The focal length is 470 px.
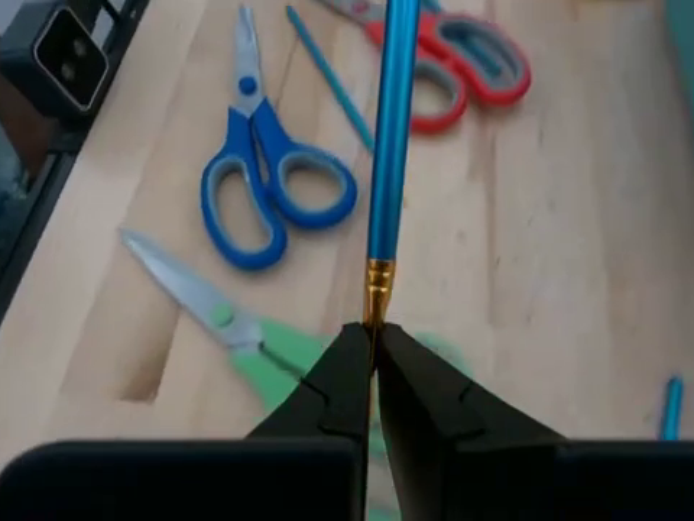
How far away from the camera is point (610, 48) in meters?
0.268

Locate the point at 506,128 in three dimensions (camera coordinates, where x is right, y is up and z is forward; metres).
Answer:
(0.083, 0.069, 0.248)

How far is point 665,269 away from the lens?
208 mm

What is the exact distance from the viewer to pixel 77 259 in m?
0.233

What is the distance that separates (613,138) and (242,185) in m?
0.190

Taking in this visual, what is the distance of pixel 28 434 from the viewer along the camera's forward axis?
19.5 centimetres

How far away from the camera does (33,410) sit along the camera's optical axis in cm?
20.0

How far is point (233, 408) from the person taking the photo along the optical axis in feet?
0.639

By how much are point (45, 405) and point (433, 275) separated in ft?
0.602

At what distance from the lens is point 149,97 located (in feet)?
0.913

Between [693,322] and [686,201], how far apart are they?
0.060 metres

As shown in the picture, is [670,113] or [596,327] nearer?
[596,327]

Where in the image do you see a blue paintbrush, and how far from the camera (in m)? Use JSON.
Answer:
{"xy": [388, 130], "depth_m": 0.095}

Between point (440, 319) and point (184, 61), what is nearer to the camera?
point (440, 319)

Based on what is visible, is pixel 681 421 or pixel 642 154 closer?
pixel 681 421

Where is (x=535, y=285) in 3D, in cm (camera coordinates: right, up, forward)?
(8.3, -1.1, 20.9)

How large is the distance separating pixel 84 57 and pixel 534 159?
254 mm

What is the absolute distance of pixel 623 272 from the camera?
20.9 centimetres
